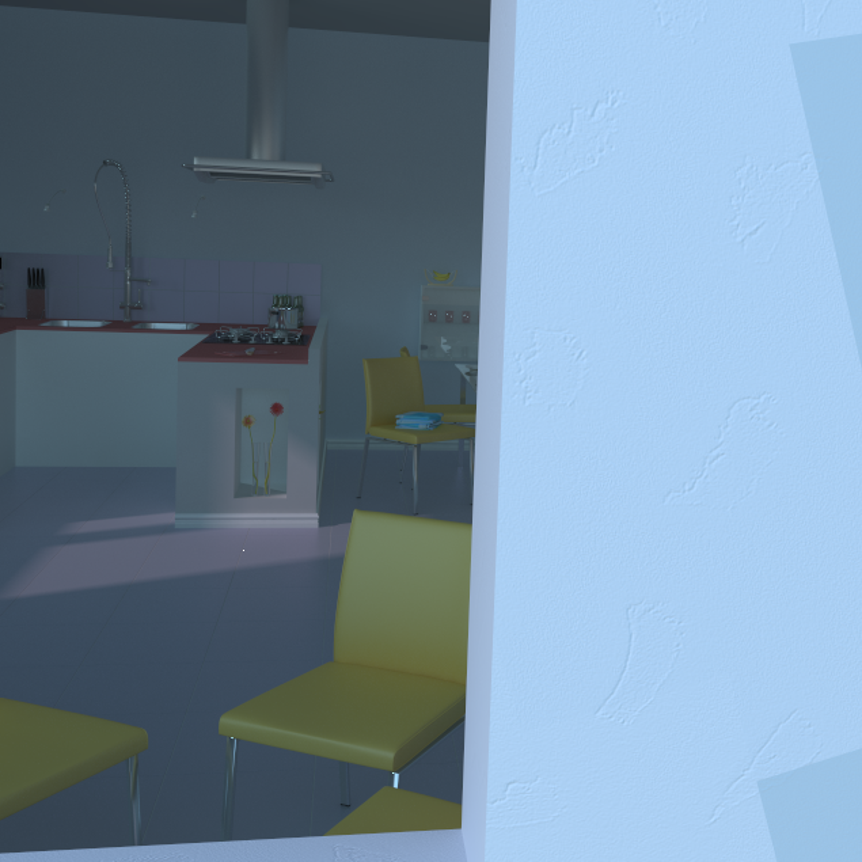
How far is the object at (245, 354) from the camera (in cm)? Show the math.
Edges: (214, 354), (282, 354)
Physical size ≈ 31.1 cm
Size in the image = 282 − 214 = 68 px
Focal length ≈ 1200 px
Distance from the camera = focal length × physical size ÷ size in the image = 1200 × 31.1 ÷ 68 = 548.8 cm
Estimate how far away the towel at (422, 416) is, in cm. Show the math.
Edges: (396, 416), (442, 418)
Physical size ≈ 22.7 cm
Size in the image = √((442 − 396)² + (418 − 416)²) = 46 px
Distance from the camera = focal length × physical size ÷ size in the image = 1200 × 22.7 ÷ 46 = 592.2 cm
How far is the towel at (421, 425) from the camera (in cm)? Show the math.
Edges: (396, 423), (439, 425)
Physical size ≈ 21.2 cm
Size in the image = √((439 − 396)² + (425 − 423)²) = 43 px
Distance from the camera = focal length × physical size ÷ size in the image = 1200 × 21.2 ÷ 43 = 591.6 cm
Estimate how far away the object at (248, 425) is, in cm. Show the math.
Edges: (244, 416), (257, 493)
Physical size ≈ 35.1 cm
Size in the image = √((257 − 244)² + (493 − 416)²) = 78 px
Distance from the camera = focal length × physical size ÷ size in the image = 1200 × 35.1 ÷ 78 = 540.0 cm
